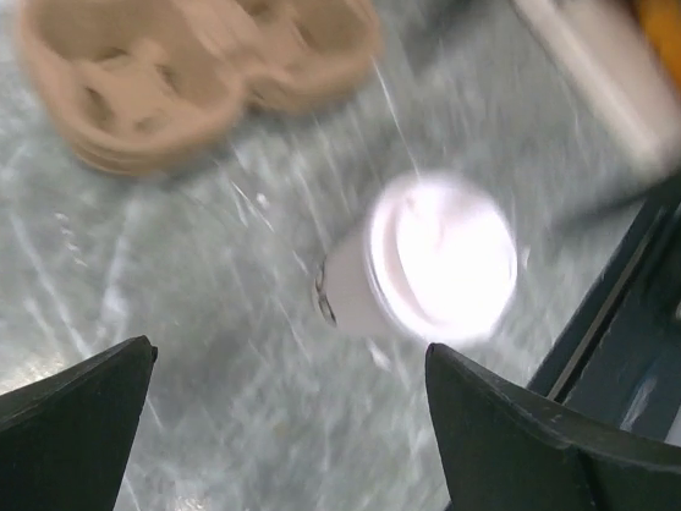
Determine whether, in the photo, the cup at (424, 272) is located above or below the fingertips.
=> above
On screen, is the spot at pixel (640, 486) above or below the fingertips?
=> below
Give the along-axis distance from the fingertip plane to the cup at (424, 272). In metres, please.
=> 0.08 m
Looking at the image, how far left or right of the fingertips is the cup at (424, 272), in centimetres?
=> right: 6 cm
